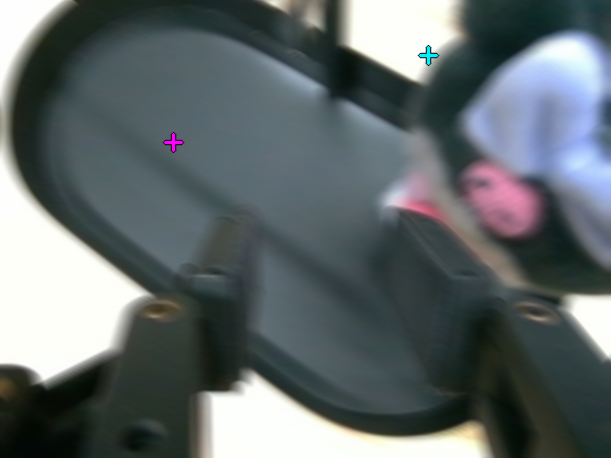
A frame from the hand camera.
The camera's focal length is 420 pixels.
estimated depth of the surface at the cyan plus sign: 24.1 centimetres
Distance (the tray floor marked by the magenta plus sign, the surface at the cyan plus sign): 15.4 centimetres
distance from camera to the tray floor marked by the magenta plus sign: 23.7 centimetres
